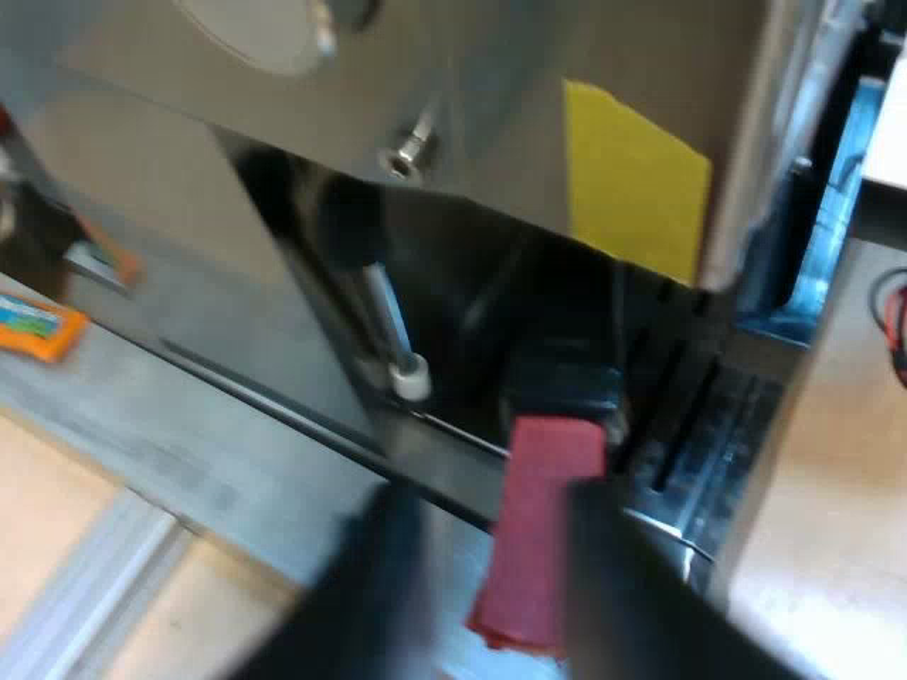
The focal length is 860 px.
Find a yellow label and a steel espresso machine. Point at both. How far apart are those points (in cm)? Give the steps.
Yellow label: pixel (641, 183), depth ≈ 14.7 cm
Steel espresso machine: pixel (401, 216), depth ≈ 26.4 cm
Offset across the image ≈ 5.2 cm
Depth offset = 26.4 - 14.7 = 11.7 cm
Straight-line distance = √(offset across the image² + depth offset²) = √(5.2² + 11.7²) = 12.8 cm
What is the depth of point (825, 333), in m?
0.405
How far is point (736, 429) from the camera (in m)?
0.327
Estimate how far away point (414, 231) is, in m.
0.279
